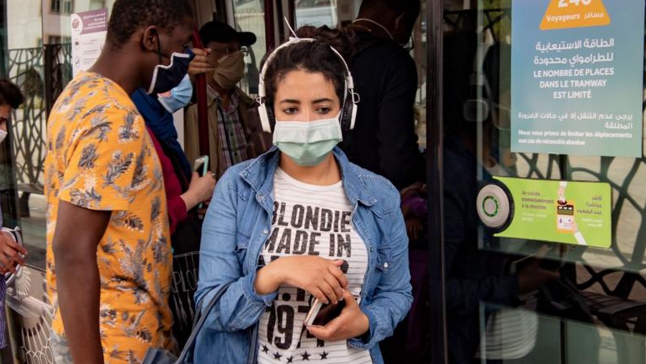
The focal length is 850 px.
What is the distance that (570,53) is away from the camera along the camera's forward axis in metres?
2.09

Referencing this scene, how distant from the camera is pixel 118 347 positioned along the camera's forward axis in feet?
7.16

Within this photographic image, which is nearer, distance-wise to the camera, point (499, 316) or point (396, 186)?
point (499, 316)

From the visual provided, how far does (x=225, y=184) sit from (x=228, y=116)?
308cm

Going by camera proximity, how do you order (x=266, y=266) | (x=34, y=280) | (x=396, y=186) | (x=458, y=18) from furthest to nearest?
(x=34, y=280) > (x=396, y=186) > (x=458, y=18) > (x=266, y=266)

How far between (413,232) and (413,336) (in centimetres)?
39

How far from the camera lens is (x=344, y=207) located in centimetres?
208

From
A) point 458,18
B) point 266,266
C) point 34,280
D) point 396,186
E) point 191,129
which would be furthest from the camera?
point 191,129

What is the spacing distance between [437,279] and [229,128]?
9.52 feet

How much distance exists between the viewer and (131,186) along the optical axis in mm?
2081

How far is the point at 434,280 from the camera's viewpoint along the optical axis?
245 cm

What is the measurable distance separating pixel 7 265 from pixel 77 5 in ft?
4.15

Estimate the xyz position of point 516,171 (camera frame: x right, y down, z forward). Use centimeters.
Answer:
(51, -3, 225)

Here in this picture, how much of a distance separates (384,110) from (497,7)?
0.99 m

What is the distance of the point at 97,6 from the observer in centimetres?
363

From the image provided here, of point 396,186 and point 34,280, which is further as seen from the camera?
point 34,280

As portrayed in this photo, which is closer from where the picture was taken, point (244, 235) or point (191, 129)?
point (244, 235)

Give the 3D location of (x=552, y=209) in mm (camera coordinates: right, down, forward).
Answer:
(581, 71, 2164)

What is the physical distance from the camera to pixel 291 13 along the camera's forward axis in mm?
4442

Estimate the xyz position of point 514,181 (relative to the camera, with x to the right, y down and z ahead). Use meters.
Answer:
(0.51, 0.00, 2.25)

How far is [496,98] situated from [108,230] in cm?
107

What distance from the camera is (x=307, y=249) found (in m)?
2.00

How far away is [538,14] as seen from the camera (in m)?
2.15
